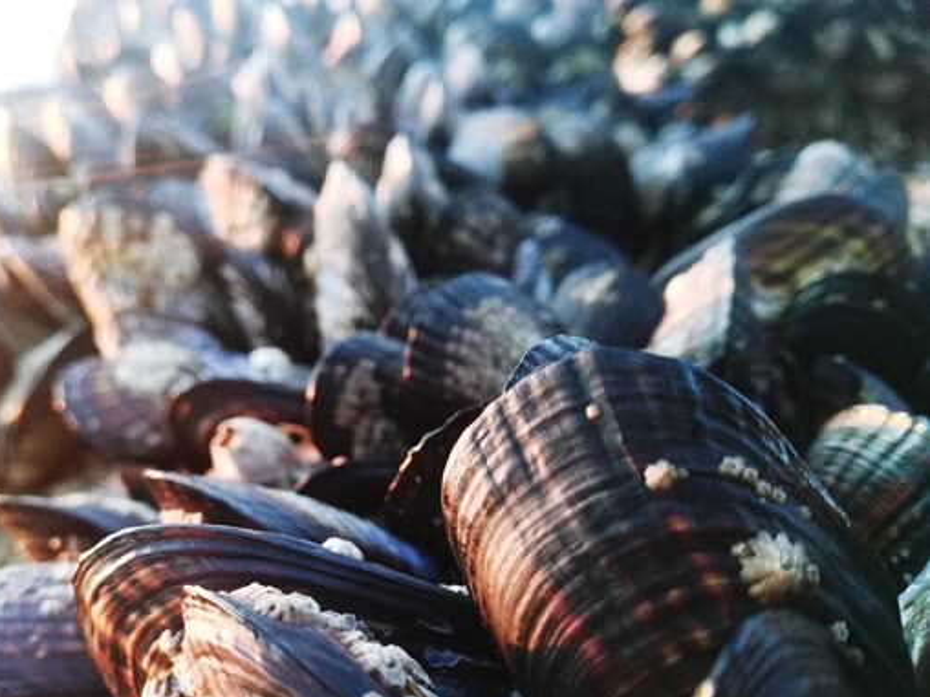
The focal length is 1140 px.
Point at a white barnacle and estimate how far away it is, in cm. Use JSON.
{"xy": [775, 568], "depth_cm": 13.4}
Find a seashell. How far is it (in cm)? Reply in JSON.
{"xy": [645, 553], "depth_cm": 13.8}
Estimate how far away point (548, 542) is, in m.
0.142
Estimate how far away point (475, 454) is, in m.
0.149
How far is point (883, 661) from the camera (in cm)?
13.7
